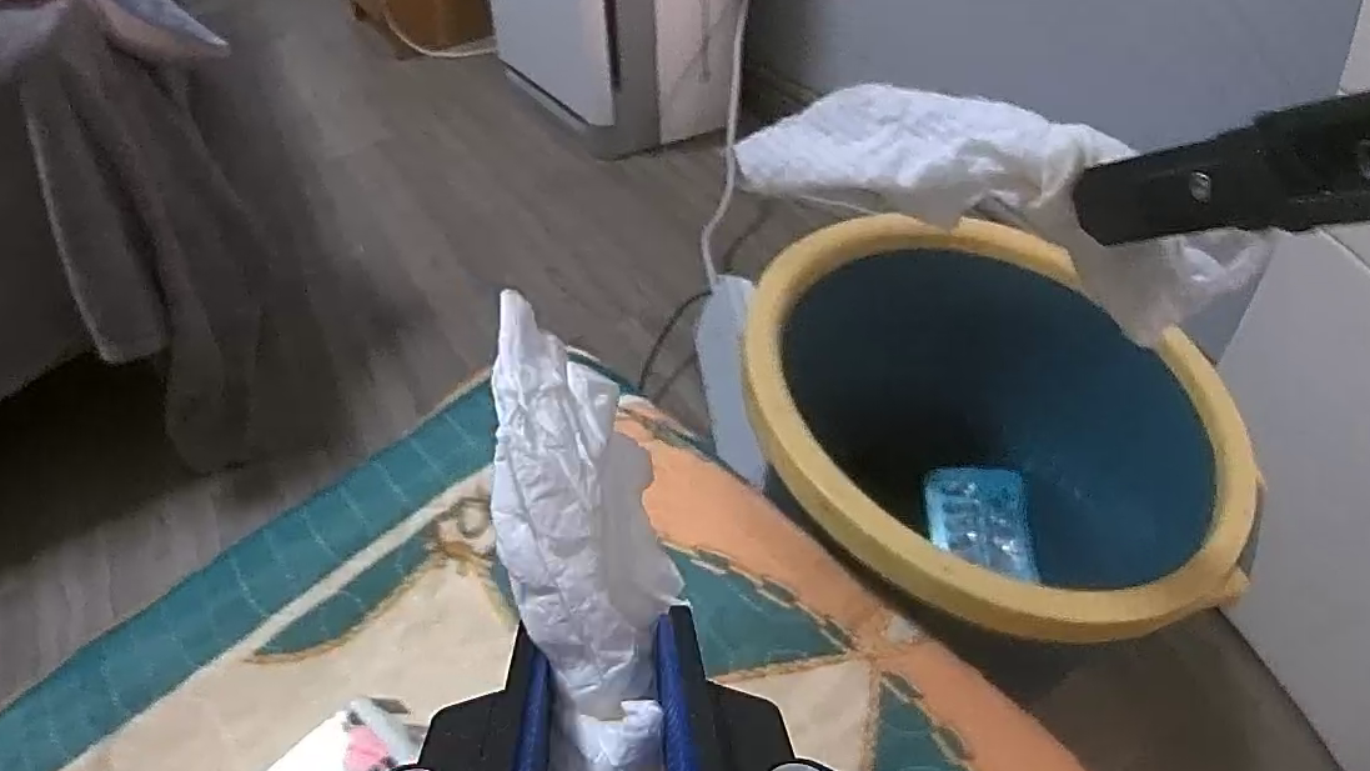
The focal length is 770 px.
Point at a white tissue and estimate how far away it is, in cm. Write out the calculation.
Location: (583, 559)
Endpoints: (498, 557), (649, 520)
Apparent size = sqrt((649 - 498)**2 + (557 - 520)**2) = 155 px
Real size ~ 2.5 cm
Depth = focal length * real size / apparent size = 770 * 2.5 / 155 = 12.4 cm
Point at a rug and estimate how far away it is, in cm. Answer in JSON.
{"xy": [375, 586], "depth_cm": 28.9}
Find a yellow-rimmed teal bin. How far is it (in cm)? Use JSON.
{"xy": [903, 350], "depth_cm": 42.6}
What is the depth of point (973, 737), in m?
0.230
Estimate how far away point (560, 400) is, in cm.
12.7
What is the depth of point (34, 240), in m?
0.469
